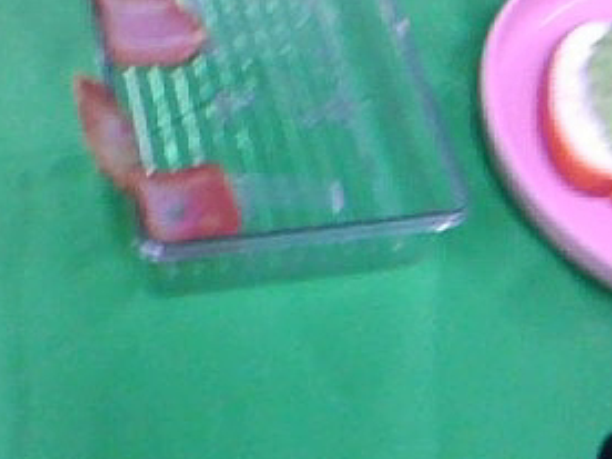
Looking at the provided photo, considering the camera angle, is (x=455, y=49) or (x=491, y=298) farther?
(x=455, y=49)

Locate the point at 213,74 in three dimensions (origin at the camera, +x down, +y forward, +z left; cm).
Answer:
(-7.2, 50.6, 4.3)

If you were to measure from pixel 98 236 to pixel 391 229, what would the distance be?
12.3cm

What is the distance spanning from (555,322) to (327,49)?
16.6 cm

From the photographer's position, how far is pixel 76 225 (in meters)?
0.453

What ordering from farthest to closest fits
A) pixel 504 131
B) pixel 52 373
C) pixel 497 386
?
pixel 504 131 → pixel 497 386 → pixel 52 373

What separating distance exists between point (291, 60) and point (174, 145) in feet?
0.248

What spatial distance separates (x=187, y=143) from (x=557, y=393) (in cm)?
19.0

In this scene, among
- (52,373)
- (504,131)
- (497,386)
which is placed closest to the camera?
(52,373)

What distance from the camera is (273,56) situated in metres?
0.517

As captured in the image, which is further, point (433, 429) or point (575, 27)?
point (575, 27)

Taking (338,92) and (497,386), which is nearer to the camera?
(497,386)

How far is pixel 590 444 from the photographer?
0.444 metres

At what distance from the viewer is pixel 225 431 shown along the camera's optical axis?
1.377ft

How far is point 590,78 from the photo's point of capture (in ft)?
1.662

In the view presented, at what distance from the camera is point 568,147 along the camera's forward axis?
49.2 centimetres

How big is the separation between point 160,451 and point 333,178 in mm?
146

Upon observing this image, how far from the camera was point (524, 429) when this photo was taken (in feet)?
1.449

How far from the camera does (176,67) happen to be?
0.503 meters

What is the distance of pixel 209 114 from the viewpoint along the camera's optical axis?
49.3cm

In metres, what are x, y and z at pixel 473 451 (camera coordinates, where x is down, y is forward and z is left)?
(0.087, 0.433, -0.065)

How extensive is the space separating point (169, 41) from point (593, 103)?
0.195 metres

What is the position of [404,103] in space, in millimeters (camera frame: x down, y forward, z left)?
(-54, 465, -42)
